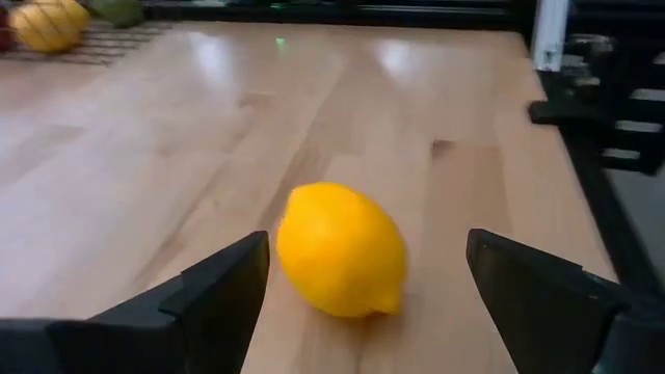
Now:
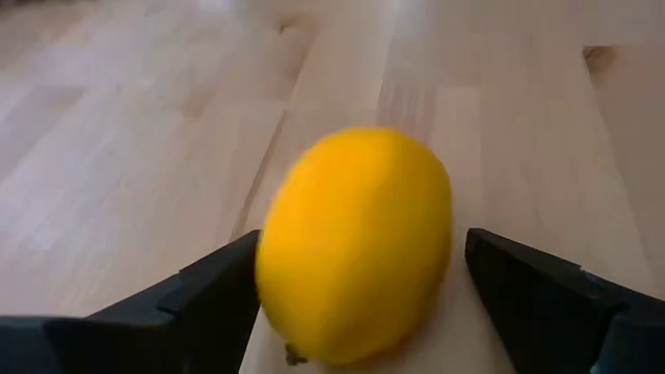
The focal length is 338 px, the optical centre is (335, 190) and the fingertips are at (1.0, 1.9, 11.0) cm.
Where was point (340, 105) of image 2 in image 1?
[265, 160]
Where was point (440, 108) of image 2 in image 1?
[330, 168]
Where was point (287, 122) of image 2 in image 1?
[226, 167]
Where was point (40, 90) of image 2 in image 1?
[47, 128]
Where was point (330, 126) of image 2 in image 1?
[255, 173]
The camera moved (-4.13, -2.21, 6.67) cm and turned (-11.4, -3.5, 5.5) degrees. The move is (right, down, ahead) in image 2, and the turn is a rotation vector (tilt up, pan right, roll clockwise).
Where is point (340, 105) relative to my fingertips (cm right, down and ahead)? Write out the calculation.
Same point in image 1: (265, 160)
Lens distortion: small
Without the rotation = (265, 160) rotated by (11.4, 3.5, -5.5) degrees = (278, 97)
Disparity in x = 278 - 340 = -62 px
Pixels from centre = 278 - 335 = -57 px
Depth = (focal length * move right - pixels from centre * move ahead) / disparity = (338 * (-4.13) - (-57) * 6.67) / (-62) = (-1395.94 - (-380.19)) / (-62) = -1015.75 / (-62) = 16.4 cm
Right of the camera = (x - centre x) * depth / focal length = (340 - 335) * 16.4 / 338 = 0.2 cm
Down from the camera = (y - centre y) * depth / focal length = (105 - 190) * 16.4 / 338 = -4.1 cm
From the fingertips = (right, down, depth) - fingertips = (0.2, -4.1, 16.4) - (1.0, 1.9, 11.0) = (-0.8, -6.0, 5.4) cm
Between the fingers? no
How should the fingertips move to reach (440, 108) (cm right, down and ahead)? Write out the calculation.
Same point in image 1: (330, 168)
Lens distortion: small
Without the rotation = (330, 168) rotated by (11.4, 3.5, -5.5) degrees = (345, 98)
Disparity in x = 345 - 440 = -95 px
Pixels from centre = 345 - 335 = 10 px
Depth = (focal length * move right - pixels from centre * move ahead) / disparity = (338 * (-4.13) - 10 * 6.67) / (-95) = (-1395.94 - 66.7) / (-95) = -1462.64 / (-95) = 15.4 cm
Right of the camera = (x - centre x) * depth / focal length = (440 - 335) * 15.4 / 338 = 4.8 cm
Down from the camera = (y - centre y) * depth / focal length = (108 - 190) * 15.4 / 338 = -3.7 cm
From the fingertips = (right, down, depth) - fingertips = (4.8, -3.7, 15.4) - (1.0, 1.9, 11.0) = (3.8, -5.6, 4.4) cm
Between the fingers? no
